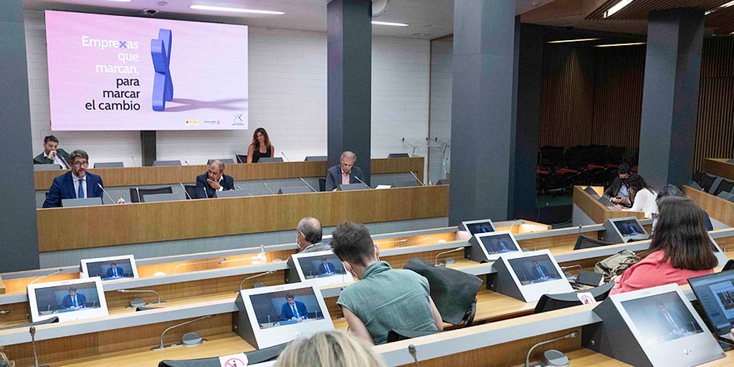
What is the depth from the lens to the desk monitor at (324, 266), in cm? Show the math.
Opposite edges: (290, 277), (351, 274)
Actual size parallel to the image plane ≈ 37.9 cm
Size in pixels = √((351 − 290)² + (277 − 274)²) = 61 px
Focal length ≈ 630 px
Distance = focal length × actual size / size in pixels = 630 × 37.9 / 61 = 391.4 cm
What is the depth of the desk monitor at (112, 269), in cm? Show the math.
Opposite edges: (80, 271), (136, 266)
Actual size parallel to the image plane ≈ 36.0 cm
Size in pixels = √((136 − 80)² + (271 − 266)²) = 56 px
Distance = focal length × actual size / size in pixels = 630 × 36.0 / 56 = 405.0 cm
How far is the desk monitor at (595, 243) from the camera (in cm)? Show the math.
Opposite edges: (573, 249), (612, 244)
Actual size parallel to the image plane ≈ 31.6 cm
Size in pixels = √((612 − 573)² + (249 − 244)²) = 39 px
Distance = focal length × actual size / size in pixels = 630 × 31.6 / 39 = 510.5 cm
